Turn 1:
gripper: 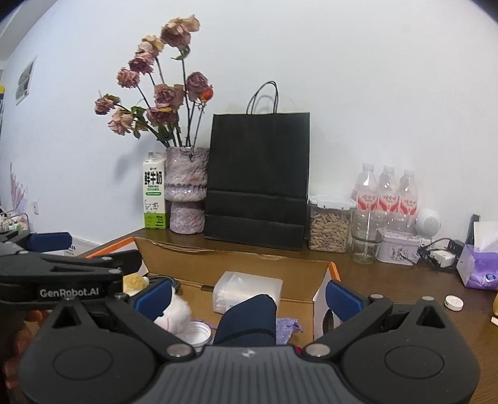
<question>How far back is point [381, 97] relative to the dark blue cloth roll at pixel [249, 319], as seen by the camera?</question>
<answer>Along the depth axis, point [381, 97] lies beyond the dark blue cloth roll at pixel [249, 319] by 34.3 centimeters.</answer>
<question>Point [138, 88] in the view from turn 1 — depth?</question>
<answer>Seen from the camera, point [138, 88] in the view from turn 1 lies at a depth of 75.4 centimeters.</answer>
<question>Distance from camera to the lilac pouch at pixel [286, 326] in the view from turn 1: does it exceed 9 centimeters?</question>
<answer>yes</answer>
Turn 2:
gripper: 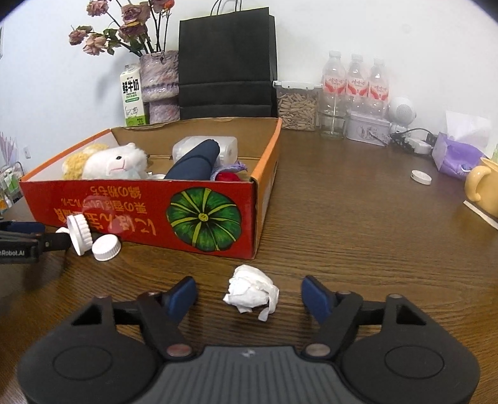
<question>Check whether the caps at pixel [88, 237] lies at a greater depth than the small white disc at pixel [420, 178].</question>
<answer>no</answer>
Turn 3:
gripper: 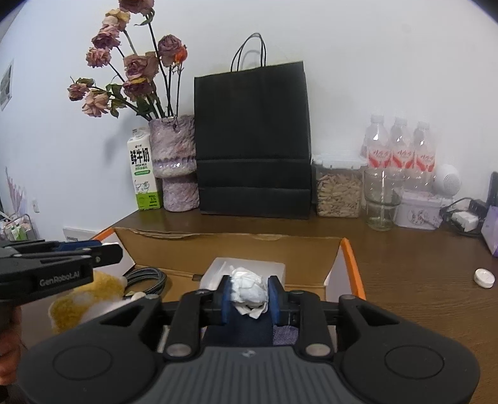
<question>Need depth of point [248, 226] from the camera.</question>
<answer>The scene depth at point [248, 226] is 47.7 centimeters.</answer>
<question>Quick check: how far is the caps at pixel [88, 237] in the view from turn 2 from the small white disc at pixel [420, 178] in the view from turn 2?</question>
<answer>As the crow flies, the caps at pixel [88, 237] in the view from turn 2 to the small white disc at pixel [420, 178] in the view from turn 2 is 47.6 centimeters.</answer>
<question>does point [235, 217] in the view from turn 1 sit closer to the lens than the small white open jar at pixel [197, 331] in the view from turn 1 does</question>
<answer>no</answer>
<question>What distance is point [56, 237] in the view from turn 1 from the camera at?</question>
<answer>Point [56, 237] in the view from turn 1 sits 18.2 centimeters from the camera.</answer>
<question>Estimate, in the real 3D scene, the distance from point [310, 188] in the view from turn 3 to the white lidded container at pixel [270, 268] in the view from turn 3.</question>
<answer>The estimated distance from the white lidded container at pixel [270, 268] in the view from turn 3 to point [310, 188] in the view from turn 3 is 26.1 centimeters.</answer>
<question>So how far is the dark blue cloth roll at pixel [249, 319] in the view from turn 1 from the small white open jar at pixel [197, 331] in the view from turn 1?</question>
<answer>Between the dark blue cloth roll at pixel [249, 319] in the view from turn 1 and the small white open jar at pixel [197, 331] in the view from turn 1, the distance is 7.1 centimeters.</answer>
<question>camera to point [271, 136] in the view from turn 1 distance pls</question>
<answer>Point [271, 136] in the view from turn 1 appears at a camera distance of 54.5 centimeters.</answer>
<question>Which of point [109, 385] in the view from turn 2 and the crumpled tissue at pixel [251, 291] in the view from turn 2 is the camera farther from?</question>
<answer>From the camera's viewpoint, the farther of point [109, 385] in the view from turn 2 and the crumpled tissue at pixel [251, 291] in the view from turn 2 is the crumpled tissue at pixel [251, 291] in the view from turn 2.</answer>
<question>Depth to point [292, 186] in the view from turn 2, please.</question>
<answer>Measured from the camera, point [292, 186] in the view from turn 2 is 30.5 centimeters away.</answer>
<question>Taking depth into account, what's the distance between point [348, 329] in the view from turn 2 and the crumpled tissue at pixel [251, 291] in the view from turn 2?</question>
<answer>distance from point [348, 329] in the view from turn 2 to the crumpled tissue at pixel [251, 291] in the view from turn 2 is roughly 8.1 centimeters</answer>
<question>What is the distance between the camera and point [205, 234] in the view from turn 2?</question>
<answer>The distance between the lens and point [205, 234] in the view from turn 2 is 18.1 centimeters.</answer>
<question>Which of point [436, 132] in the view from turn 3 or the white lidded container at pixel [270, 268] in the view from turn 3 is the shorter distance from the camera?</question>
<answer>For point [436, 132] in the view from turn 3 versus the white lidded container at pixel [270, 268] in the view from turn 3, closer to the camera is the white lidded container at pixel [270, 268] in the view from turn 3.</answer>
